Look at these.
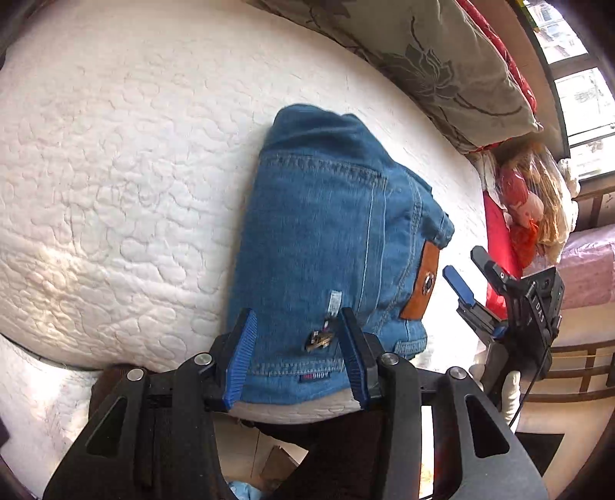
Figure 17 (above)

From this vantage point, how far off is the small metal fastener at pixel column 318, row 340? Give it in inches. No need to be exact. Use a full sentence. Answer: The depth of the small metal fastener at pixel column 318, row 340 is 6 inches.
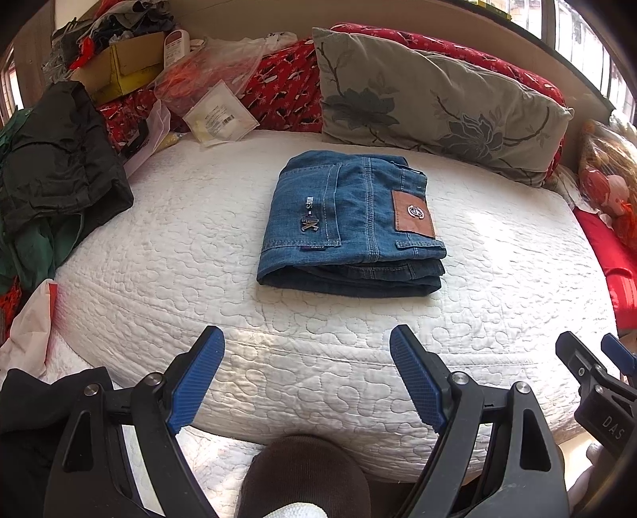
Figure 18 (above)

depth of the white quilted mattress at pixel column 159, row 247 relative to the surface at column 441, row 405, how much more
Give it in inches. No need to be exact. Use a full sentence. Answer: Taking the surface at column 441, row 405 as the reference, the white quilted mattress at pixel column 159, row 247 is farther away by 9 inches.
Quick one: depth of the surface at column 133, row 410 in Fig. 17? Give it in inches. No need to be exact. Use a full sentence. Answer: The surface at column 133, row 410 in Fig. 17 appears at a camera distance of 2 inches.
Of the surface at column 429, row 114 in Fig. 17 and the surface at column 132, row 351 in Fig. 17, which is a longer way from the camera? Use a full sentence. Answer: Checking the surface at column 429, row 114 in Fig. 17 against the surface at column 132, row 351 in Fig. 17, the farther from the camera turns out to be the surface at column 429, row 114 in Fig. 17.
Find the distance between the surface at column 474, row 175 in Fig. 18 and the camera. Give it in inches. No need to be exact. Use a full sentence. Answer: From where the picture was taken, the surface at column 474, row 175 in Fig. 18 is about 17 inches away.
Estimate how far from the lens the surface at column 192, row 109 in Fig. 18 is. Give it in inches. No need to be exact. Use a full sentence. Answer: Along the camera's viewing axis, the surface at column 192, row 109 in Fig. 18 is 21 inches out.
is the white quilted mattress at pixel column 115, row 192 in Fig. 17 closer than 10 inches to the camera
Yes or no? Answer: yes
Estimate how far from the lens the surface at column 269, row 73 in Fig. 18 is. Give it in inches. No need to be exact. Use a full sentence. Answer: From the lens, the surface at column 269, row 73 in Fig. 18 is about 20 inches away.
